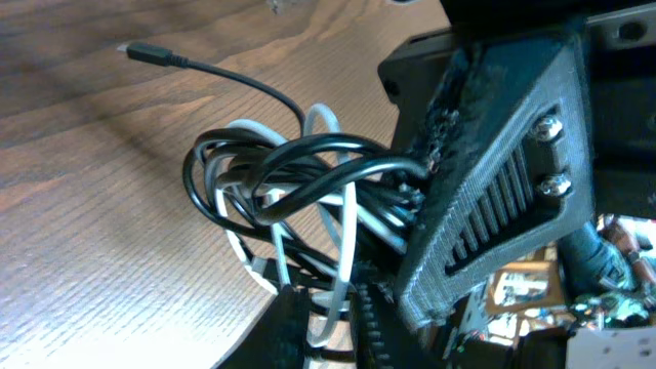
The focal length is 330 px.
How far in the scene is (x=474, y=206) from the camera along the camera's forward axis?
0.082m

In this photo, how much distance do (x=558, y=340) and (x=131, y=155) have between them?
16.28 inches

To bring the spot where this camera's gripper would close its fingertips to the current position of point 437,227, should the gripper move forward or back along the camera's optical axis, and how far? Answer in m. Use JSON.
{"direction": "back", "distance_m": 0.017}

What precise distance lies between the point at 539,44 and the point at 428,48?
1.47 inches

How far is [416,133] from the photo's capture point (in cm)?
9.8

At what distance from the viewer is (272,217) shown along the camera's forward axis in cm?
8.5

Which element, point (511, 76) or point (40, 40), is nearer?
point (511, 76)

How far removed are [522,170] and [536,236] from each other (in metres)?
0.020

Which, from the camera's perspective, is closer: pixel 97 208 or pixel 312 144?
pixel 312 144

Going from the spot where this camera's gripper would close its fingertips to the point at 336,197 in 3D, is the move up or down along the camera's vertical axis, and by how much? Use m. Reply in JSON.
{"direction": "up", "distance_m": 0.031}

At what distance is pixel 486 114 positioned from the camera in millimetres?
79

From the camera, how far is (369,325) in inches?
2.80

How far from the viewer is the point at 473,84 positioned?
8.5cm

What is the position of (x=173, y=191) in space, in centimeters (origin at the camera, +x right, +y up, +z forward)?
(-10.0, -0.4, 21.2)

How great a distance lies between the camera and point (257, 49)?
0.897ft

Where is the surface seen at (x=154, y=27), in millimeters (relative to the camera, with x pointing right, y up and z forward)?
(-114, 102, 214)

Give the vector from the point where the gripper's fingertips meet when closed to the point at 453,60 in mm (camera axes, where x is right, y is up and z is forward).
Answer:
(37, 70, 1)

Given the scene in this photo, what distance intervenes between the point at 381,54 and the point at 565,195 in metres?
0.362

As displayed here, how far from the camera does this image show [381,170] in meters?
0.080

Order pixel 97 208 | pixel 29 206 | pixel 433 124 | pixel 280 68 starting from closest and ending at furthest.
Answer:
pixel 433 124
pixel 29 206
pixel 97 208
pixel 280 68

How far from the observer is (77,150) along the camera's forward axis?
17.7 centimetres

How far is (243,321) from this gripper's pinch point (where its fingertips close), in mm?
169

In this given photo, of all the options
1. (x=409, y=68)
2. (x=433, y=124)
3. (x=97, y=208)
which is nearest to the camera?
(x=433, y=124)

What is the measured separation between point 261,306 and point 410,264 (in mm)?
201

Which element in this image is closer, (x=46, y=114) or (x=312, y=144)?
(x=312, y=144)

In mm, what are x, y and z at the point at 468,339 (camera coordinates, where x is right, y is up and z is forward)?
(174, -194, 415)

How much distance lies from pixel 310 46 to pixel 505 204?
10.86 inches
